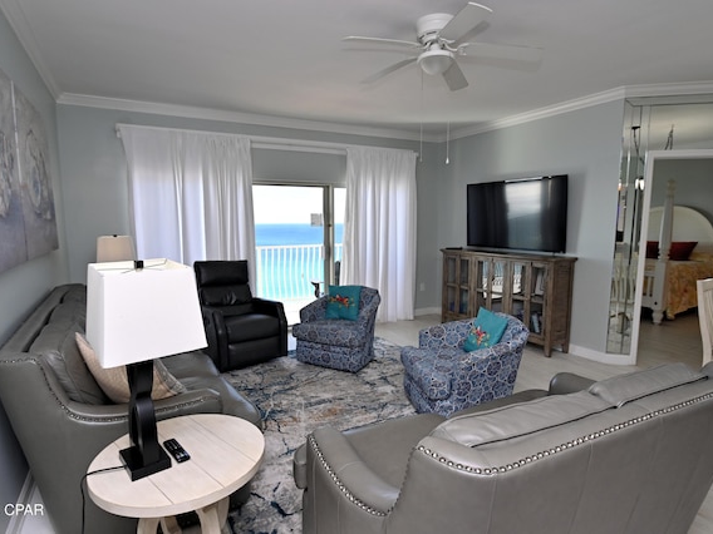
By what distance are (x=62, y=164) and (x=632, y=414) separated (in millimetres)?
4887

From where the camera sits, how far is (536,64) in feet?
9.84

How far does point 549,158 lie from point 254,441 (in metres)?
4.41

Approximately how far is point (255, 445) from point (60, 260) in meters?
3.30

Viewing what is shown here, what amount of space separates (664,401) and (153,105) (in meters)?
4.85

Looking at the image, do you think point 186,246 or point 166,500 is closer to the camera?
point 166,500

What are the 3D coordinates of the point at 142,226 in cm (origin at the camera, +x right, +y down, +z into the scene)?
(-229, -44, 433)

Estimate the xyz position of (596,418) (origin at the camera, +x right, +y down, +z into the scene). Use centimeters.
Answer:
(64, 40, 107)

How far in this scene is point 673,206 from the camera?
6480 mm

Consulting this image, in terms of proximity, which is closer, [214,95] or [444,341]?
[444,341]

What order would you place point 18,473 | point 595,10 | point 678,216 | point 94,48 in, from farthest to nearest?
point 678,216 → point 94,48 → point 595,10 → point 18,473

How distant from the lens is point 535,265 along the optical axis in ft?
14.3

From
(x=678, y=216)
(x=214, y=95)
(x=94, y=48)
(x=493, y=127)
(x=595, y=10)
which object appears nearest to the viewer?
(x=595, y=10)

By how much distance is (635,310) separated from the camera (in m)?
4.07

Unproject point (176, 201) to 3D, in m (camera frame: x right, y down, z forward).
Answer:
(-1.98, -0.73, 4.47)

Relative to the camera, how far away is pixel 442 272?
19.2 feet

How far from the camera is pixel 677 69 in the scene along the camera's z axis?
10.9 feet

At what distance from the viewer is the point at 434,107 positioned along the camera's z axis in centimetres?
445

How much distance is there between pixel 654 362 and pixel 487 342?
2.44 m

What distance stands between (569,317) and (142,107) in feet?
16.7

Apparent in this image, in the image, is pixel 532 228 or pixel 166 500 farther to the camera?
pixel 532 228

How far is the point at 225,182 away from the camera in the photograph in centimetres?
470

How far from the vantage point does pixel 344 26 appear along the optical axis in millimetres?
2535
